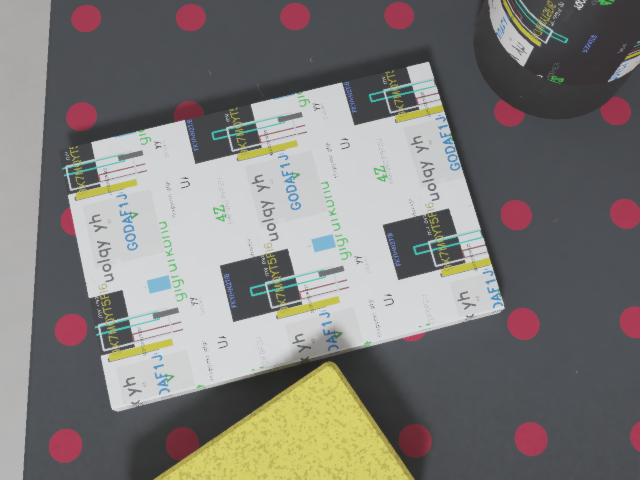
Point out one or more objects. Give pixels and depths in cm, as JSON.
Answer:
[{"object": "book", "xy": [275, 235], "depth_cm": 41.7}]

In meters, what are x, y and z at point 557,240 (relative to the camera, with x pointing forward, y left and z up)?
(0.431, -0.108, 0.000)

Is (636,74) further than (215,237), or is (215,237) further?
(636,74)

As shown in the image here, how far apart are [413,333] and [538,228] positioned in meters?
0.077

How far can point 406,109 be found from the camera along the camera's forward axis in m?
0.431

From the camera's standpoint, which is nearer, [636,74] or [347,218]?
[347,218]

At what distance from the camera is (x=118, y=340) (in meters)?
0.405

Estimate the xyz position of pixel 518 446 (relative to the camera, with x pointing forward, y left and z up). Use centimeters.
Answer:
(40.8, -8.6, -8.9)

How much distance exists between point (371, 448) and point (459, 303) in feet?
0.252

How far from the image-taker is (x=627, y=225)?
432 millimetres

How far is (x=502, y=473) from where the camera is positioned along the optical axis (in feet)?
1.331

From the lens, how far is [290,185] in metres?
0.422

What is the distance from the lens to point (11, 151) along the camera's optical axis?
1252mm

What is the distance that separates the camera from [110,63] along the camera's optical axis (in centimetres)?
45.0

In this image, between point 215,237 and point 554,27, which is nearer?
point 554,27

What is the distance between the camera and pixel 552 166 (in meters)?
0.439

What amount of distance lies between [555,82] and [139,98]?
0.624ft

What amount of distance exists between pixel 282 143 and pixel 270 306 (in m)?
0.075
